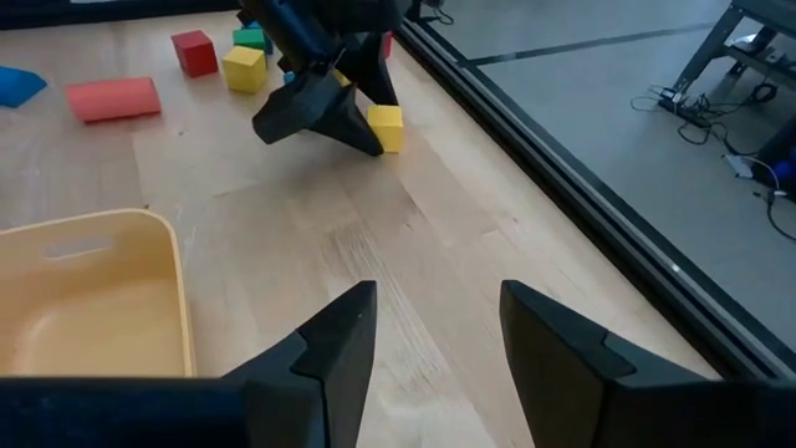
Input: The yellow cube seen at (244, 60) is on the left or the right of the end effector? Use a full sentence.
Output: Relative to the end effector, the yellow cube seen at (244, 60) falls on the left.
Input: left or right to line up w/ the blue block seen at (20, 82)? Use a full sentence.
Output: For alignment with the blue block seen at (20, 82), the direction of travel is left.
Input: How far to go forward till I'm level with the blue block seen at (20, 82)? Roughly is fine. Use a full sentence.
Output: Projected onto the approach axis, the distance from the fingertips to the blue block seen at (20, 82) comes to 27 centimeters.
Input: Estimate how much forward motion is left before the fingertips draw level with the yellow cube seen at (244, 60). Roughly is fine. Use a full sentence.
Output: For the fingertips to be even with the yellow cube seen at (244, 60), the arm must advance 31 centimeters.
